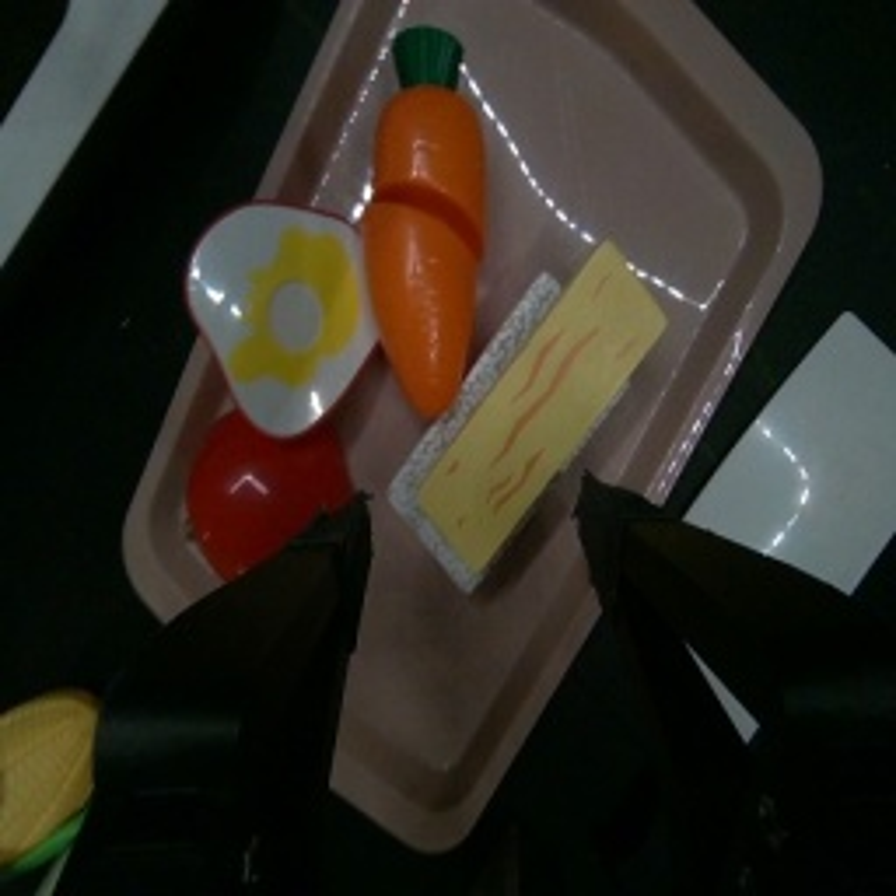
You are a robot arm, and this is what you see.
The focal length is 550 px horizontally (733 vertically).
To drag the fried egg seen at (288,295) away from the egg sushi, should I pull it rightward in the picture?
no
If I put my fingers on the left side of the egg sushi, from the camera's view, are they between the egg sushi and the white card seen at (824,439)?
no
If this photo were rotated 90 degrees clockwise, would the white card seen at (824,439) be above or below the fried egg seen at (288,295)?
below
